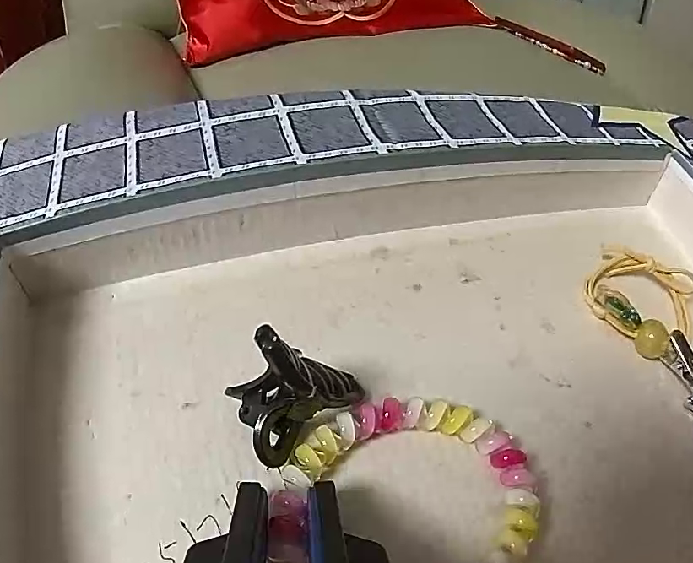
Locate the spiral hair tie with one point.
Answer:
(452, 416)

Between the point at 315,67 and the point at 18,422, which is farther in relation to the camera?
the point at 315,67

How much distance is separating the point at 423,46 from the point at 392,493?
22.54 inches

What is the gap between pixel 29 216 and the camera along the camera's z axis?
0.208 m

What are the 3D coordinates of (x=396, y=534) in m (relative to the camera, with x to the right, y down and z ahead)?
(0.014, 0.063, 0.120)

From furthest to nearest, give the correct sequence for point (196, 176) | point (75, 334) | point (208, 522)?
point (196, 176) → point (75, 334) → point (208, 522)

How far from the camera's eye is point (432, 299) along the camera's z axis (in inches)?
6.92

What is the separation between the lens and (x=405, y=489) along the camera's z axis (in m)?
0.128

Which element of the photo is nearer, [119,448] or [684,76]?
[119,448]

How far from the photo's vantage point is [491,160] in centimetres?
19.1

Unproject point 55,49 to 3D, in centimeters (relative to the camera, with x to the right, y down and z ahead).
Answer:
(-32.0, -28.3, 49.0)

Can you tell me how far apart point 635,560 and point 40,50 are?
0.667 meters

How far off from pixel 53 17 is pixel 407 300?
1.163m

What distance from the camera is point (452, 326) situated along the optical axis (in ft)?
0.551

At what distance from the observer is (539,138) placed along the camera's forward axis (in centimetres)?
27.3

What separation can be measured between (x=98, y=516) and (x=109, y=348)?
0.056 m

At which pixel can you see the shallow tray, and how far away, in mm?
(452, 294), 178 mm

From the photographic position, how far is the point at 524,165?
195 millimetres

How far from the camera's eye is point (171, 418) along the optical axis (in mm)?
138
